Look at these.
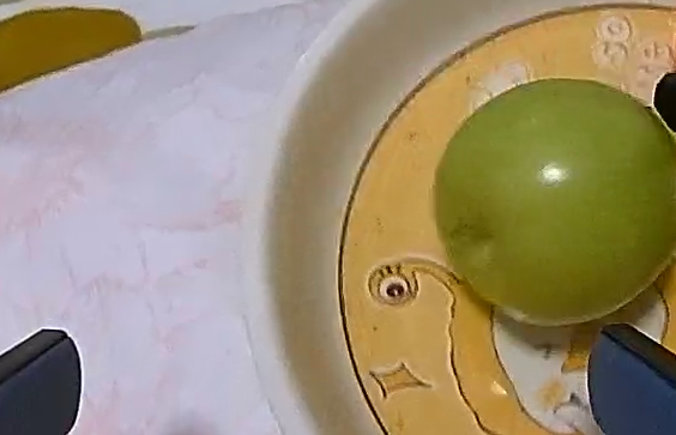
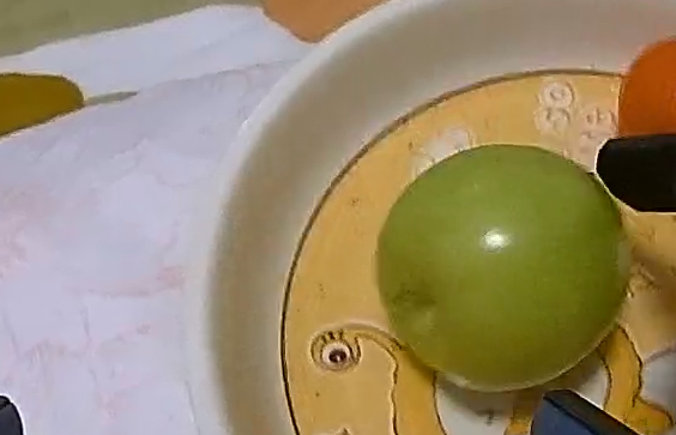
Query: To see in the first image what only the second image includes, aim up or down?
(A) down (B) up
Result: B
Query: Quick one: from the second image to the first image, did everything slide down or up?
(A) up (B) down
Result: A
